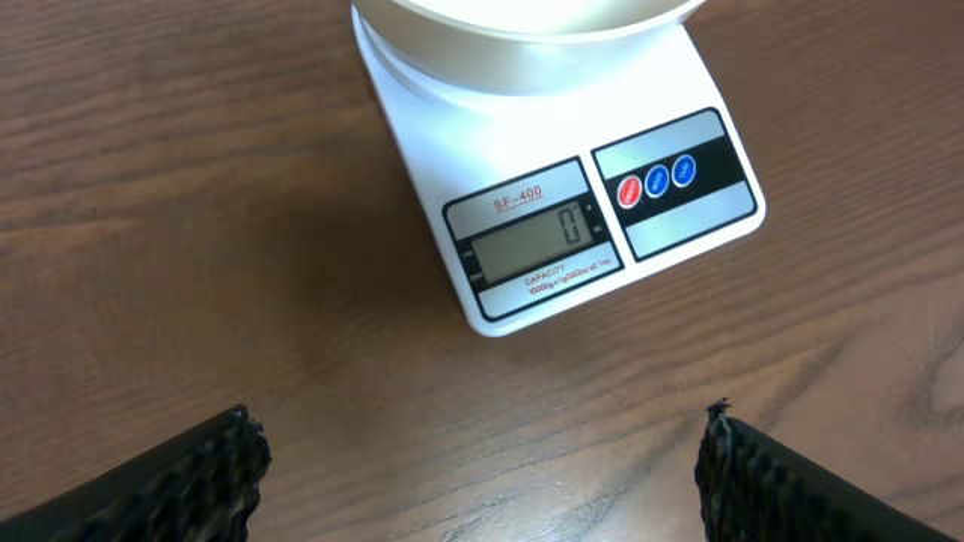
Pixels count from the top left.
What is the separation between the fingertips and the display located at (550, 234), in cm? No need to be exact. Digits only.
13
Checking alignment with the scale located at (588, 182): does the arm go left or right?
right
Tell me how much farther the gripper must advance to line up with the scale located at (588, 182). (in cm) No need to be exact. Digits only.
15
